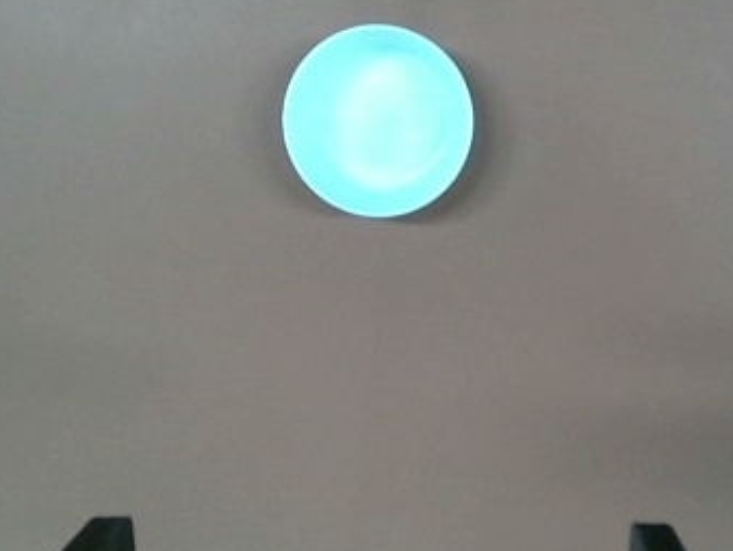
(1) What lateral correction lines the TCP up with the light blue bowl at pixel (380,107) (cm)? No need to be exact.
Solution: left 3 cm
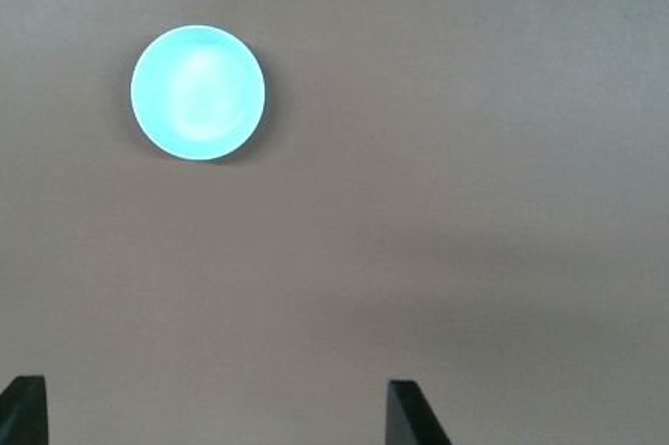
(2) What lateral correction lines the TCP up with the light blue bowl at pixel (199,80) (cm)? No need to be exact.
Solution: left 4 cm
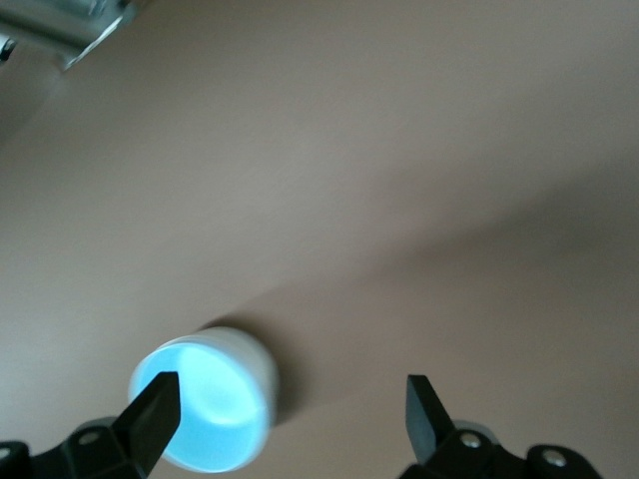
(3) What lateral correction lines the TCP up with the light blue bowl at pixel (238,421) (cm)? No need to be exact.
Solution: left 6 cm
